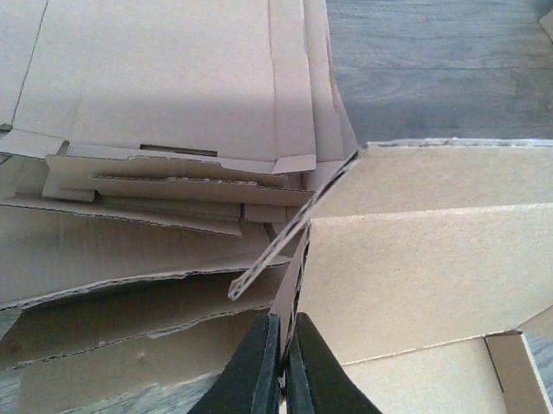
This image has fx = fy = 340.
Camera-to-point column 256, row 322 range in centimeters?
8.3 cm.

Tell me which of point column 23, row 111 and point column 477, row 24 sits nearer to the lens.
Point column 23, row 111.

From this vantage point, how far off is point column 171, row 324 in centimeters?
14.4 cm.

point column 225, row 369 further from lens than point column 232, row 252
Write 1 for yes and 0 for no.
0

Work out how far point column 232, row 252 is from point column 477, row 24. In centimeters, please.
44.8 cm.

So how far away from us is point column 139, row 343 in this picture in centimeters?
17.1 cm.

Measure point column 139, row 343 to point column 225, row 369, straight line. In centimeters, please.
13.0 cm.

